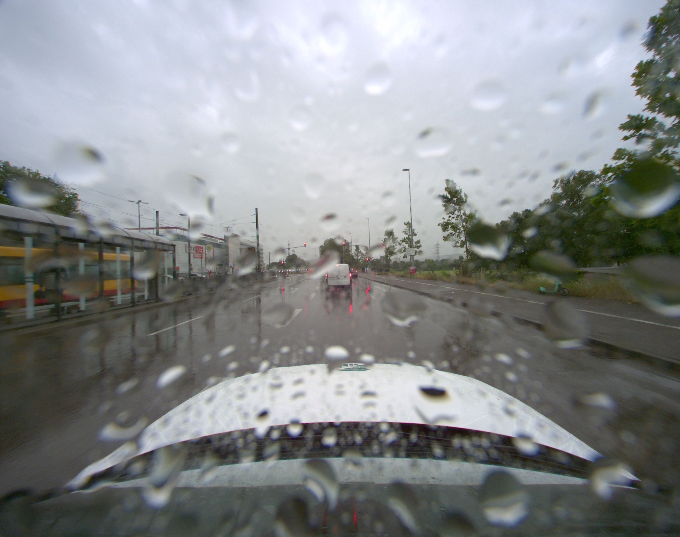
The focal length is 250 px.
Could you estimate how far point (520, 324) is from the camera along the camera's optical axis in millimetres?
6509

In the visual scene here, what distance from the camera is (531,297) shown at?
982 cm

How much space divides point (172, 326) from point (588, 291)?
1366 centimetres

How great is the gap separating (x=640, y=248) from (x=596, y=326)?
6354cm

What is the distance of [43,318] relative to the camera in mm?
6907

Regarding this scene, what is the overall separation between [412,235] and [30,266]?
1075 inches

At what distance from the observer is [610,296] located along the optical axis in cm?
840

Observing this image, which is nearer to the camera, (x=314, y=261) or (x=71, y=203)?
(x=314, y=261)

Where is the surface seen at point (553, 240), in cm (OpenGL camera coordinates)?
(3087, 391, -3757)

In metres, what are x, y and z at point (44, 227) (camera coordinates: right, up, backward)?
(-8.19, 1.05, -6.94)

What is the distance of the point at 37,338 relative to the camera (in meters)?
6.00

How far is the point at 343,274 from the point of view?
15.8m

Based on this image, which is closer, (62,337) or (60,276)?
(62,337)

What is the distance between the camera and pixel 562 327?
5.61 m

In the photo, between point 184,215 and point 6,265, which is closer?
point 6,265

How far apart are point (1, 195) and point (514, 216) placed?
252 feet

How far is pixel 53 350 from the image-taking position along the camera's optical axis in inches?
306

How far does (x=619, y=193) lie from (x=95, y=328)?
1525 cm

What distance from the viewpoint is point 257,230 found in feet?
100

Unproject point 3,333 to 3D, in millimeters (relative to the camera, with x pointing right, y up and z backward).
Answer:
(-8009, -1540, -5967)

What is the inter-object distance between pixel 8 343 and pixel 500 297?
14320 millimetres

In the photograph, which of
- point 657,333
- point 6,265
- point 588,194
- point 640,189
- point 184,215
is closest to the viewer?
point 657,333

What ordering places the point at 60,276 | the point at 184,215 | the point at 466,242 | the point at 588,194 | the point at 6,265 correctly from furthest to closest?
the point at 466,242, the point at 184,215, the point at 588,194, the point at 60,276, the point at 6,265
